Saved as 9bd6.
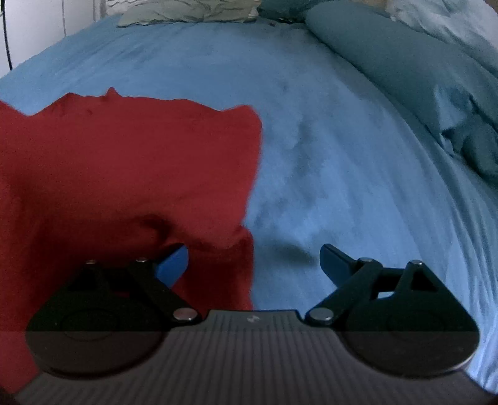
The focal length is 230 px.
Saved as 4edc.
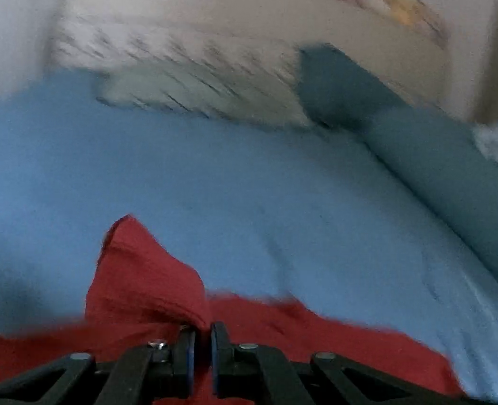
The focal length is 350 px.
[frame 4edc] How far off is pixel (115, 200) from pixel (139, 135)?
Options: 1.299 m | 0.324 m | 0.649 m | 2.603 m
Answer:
0.324 m
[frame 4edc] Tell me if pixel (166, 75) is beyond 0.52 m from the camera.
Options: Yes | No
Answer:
Yes
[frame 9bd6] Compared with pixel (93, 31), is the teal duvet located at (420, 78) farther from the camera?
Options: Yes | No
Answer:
No
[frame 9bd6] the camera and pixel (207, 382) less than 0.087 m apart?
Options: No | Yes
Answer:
Yes
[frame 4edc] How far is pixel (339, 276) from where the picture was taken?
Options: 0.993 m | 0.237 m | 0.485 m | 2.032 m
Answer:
0.485 m
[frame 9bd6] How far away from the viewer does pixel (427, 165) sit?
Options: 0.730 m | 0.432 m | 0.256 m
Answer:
0.256 m
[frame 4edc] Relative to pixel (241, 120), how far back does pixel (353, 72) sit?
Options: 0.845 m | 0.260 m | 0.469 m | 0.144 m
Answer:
0.260 m
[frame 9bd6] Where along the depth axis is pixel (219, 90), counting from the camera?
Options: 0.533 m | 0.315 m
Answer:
0.315 m
